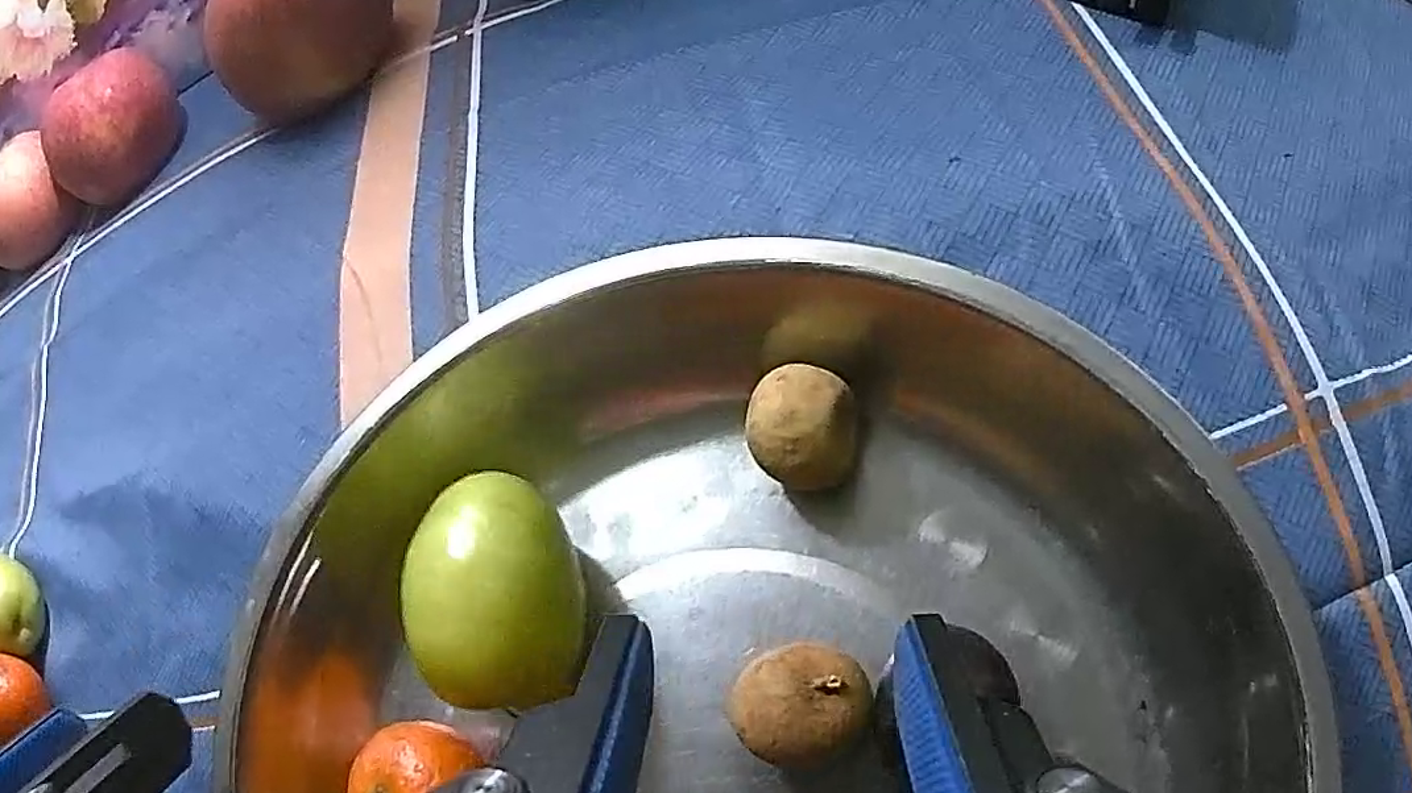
Q: Measured lengthwise in real life, which is shorter, the green apple seen at (495, 593) or the rough brown ball-shaped fruit seen at (803, 700)?
A: The rough brown ball-shaped fruit.
Q: In the image, does the metal bowl seen at (1030, 492) appear up or down from the rough brown ball-shaped fruit seen at (803, 700)?
A: Up.
Q: Locate the green apple seen at (495, 593) first; is the metal bowl seen at (1030, 492) on its left or right side in the image?
A: Right.
Q: What is the camera-frame offset (left/right, up/down, forward/back) of the green apple seen at (495, 593) relative to the rough brown ball-shaped fruit seen at (803, 700)?
A: Left: 6.0cm, then up: 1.7cm, then forward: 1.1cm.
